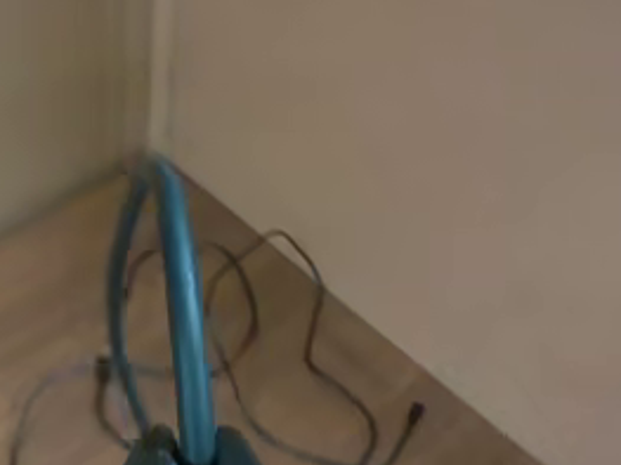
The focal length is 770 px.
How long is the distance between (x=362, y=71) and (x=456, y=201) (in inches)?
5.01

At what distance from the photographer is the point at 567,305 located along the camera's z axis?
607 millimetres

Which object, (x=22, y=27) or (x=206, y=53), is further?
(x=206, y=53)

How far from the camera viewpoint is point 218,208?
2.787 ft

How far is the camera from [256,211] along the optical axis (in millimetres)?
819

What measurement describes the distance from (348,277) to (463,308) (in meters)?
0.130

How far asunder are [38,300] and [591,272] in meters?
0.488

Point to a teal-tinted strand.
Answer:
[185,315]

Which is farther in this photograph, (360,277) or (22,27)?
(360,277)

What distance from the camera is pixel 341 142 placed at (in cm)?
68.0

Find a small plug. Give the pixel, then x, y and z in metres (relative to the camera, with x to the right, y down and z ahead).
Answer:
[414, 409], at (0.091, 0.159, 0.727)

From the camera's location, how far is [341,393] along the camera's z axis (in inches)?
28.52

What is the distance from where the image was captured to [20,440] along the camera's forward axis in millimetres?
637

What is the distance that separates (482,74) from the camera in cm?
55.2

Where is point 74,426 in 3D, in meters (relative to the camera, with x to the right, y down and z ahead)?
(-0.205, 0.168, 0.654)

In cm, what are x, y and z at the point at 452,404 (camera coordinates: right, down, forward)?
(12.6, 15.6, 73.8)

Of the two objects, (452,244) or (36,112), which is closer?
(452,244)

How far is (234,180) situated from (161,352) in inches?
8.11

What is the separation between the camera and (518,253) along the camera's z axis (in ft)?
2.010
